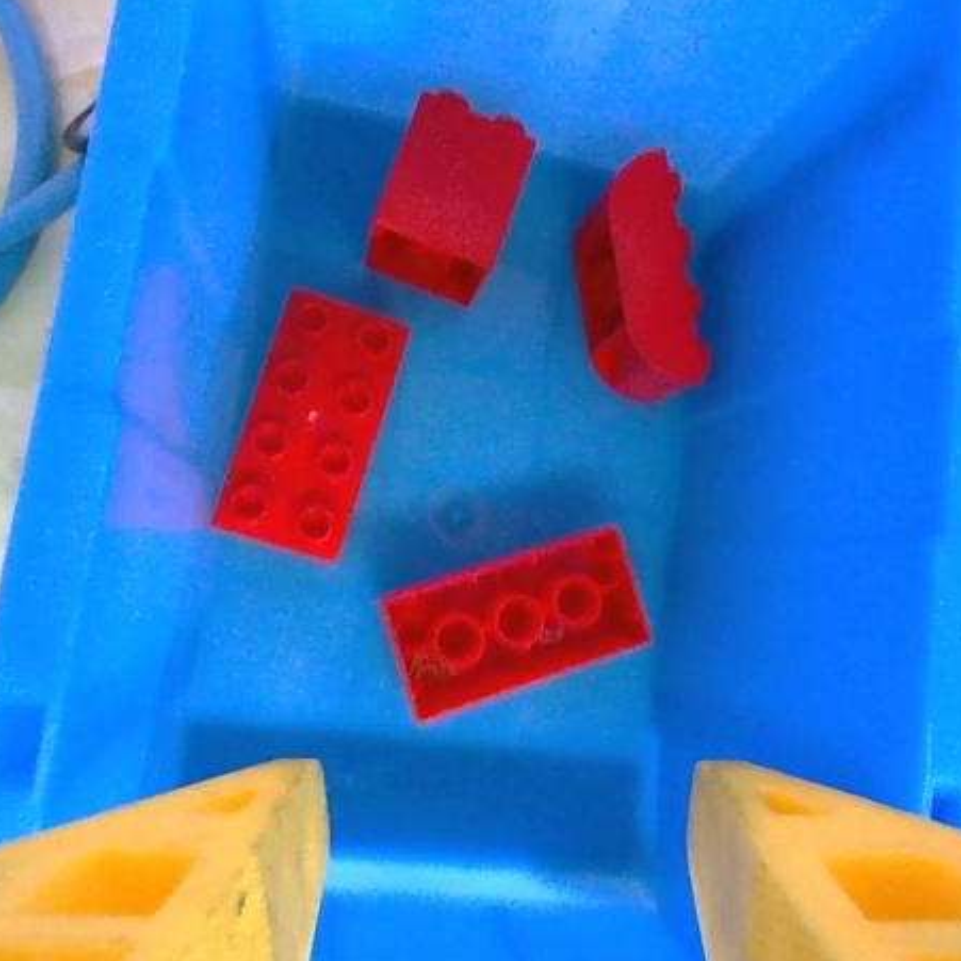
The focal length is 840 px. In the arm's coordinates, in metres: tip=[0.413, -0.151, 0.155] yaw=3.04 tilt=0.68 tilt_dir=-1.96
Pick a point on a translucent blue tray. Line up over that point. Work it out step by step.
Translucent blue tray: at (158, 297)
Where the gripper would land: (403, 668)
Gap right in the image: about -0.049 m
Gap up in the image: about 0.062 m
Image right, in the arm's axes = (cos(yaw), sin(yaw)) = (cos(3.04), sin(3.04)) = (-0.995, 0.101)
Image up, in the arm's axes = (-sin(yaw), cos(yaw)) = (-0.101, -0.995)
Move = gap right * image right + gap up * image up = -0.049 * (-0.995, 0.101) + 0.062 * (-0.101, -0.995) = (0.042, -0.067) m
New position = tip + move = (0.413, -0.151) + (0.042, -0.067) = (0.455, -0.218) m
Length of the move = sqrt(0.042^2 + (-0.067)^2) = 0.079 m
Lined up already (within 0.02 m)? 0.079 >= 0.02, so no
